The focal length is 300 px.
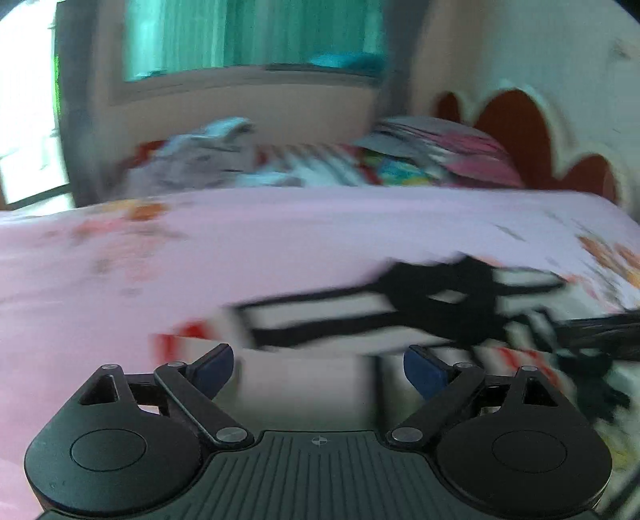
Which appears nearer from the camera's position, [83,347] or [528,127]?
[83,347]

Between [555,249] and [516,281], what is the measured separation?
17.9cm

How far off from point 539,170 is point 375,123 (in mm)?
1028

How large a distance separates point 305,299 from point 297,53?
6.105 feet

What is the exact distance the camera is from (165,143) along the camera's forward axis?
0.965 m

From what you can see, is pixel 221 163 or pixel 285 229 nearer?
pixel 285 229

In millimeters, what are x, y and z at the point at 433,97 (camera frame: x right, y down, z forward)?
(764, -1202, 1634)

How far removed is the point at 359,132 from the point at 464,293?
5.573 ft

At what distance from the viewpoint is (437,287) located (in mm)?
254

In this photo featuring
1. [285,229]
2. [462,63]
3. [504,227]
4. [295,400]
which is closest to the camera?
[295,400]

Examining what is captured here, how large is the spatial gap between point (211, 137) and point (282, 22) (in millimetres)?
972

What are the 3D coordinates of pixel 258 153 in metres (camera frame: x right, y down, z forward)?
(-0.271, -0.542, 1.217)

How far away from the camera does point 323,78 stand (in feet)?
4.776

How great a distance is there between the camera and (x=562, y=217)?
0.457 meters

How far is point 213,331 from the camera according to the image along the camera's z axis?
190 mm

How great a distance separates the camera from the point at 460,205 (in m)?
0.413

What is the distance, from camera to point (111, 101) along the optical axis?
1.101 m

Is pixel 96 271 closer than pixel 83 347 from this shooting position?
No

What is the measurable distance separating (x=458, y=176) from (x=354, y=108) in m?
1.000

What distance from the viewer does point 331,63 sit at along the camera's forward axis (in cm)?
155.9

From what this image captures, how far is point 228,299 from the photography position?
221 millimetres

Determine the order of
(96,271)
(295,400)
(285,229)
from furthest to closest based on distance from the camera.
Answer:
(285,229) > (96,271) > (295,400)

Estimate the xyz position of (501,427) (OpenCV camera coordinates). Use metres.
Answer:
(0.044, 0.037, 0.056)
